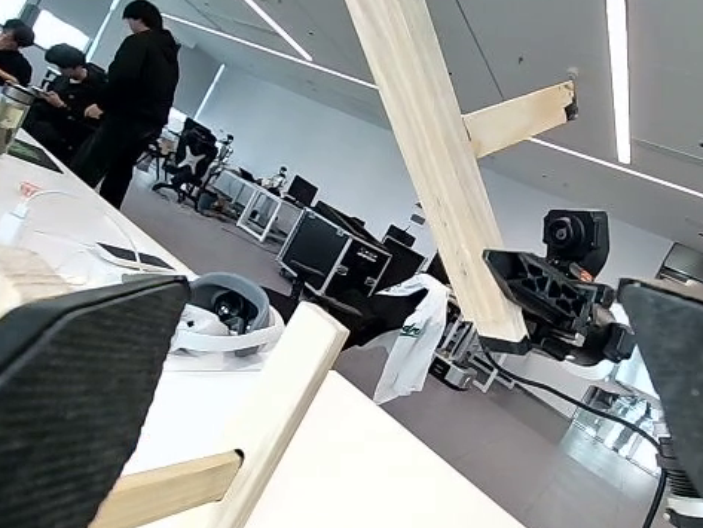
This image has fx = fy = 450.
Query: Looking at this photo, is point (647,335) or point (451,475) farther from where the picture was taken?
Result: point (451,475)
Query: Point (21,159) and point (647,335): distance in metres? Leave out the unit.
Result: 1.592
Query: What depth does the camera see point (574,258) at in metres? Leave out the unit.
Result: 0.287
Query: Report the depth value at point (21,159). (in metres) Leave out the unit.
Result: 1.322
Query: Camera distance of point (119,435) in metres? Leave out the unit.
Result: 0.073
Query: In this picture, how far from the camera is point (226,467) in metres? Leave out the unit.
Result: 0.267
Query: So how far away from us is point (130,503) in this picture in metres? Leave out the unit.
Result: 0.215
